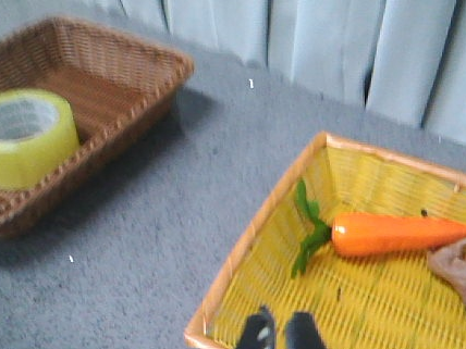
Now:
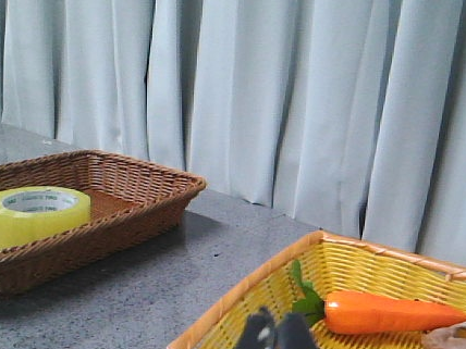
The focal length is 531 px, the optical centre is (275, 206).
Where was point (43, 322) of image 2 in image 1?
[55, 267]
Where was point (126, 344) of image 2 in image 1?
[142, 286]
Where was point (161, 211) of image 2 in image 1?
[151, 114]
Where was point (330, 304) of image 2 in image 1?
[337, 229]
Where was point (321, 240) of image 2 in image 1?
[326, 145]
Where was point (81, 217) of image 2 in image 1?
[67, 141]
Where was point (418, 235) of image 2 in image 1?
[427, 104]
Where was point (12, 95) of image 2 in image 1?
out of view
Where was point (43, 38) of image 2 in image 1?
out of view
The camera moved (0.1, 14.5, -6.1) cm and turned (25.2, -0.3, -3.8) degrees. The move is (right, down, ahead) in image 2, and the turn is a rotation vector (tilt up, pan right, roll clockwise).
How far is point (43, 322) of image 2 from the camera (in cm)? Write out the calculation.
In image 1: (55, 267)
Lens distortion: small
Corrected for the turn = (55, 267) rotated by (-25.2, 0.3, 3.8) degrees = (11, 515)
Shift in y = 515 - 322 = 193 px
Pixels from centre = 515 - 206 = 309 px
Depth = (focal length * move down - pixels from centre * move ahead) / shift = (531 * 14.5 - 309 * (-6.1)) / 193 = (7699.5 - (-1884.9)) / 193 = 9584.4 / 193 = 49.7 cm
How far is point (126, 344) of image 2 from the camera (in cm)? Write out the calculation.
In image 1: (142, 286)
Lens distortion: small
Corrected for the turn = (142, 286) rotated by (-25.2, 0.3, 3.8) degrees = (106, 549)
Shift in y = 549 - 344 = 205 px
Pixels from centre = 549 - 206 = 343 px
Depth = (focal length * move down - pixels from centre * move ahead) / shift = (531 * 14.5 - 343 * (-6.1)) / 205 = (7699.5 - (-2092.3)) / 205 = 9791.8 / 205 = 47.8 cm
